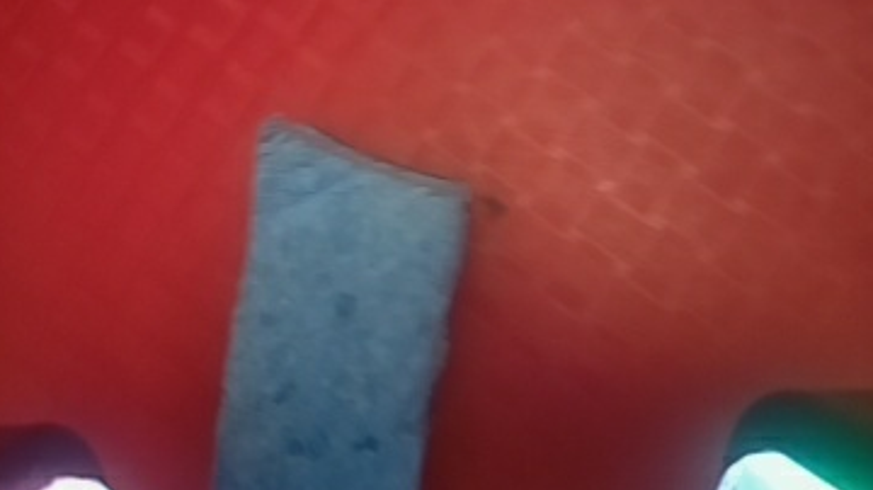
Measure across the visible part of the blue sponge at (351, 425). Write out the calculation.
True span ≈ 2.8 cm
Edge pixels: (223, 407), (424, 436)
Span in the image = √((424 - 223)² + (436 - 407)²) = 203 px
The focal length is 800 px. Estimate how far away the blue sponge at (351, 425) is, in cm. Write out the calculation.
Depth = focal length × true span / span in the image = 800 × 2.8 / 203 = 11.0 cm
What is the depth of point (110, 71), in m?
0.123
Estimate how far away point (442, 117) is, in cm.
11.7
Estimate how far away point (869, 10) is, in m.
0.110
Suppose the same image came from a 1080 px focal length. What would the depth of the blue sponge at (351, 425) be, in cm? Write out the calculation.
Depth = focal length × true span / span in the image = 1080 × 2.8 / 203 = 14.9 cm
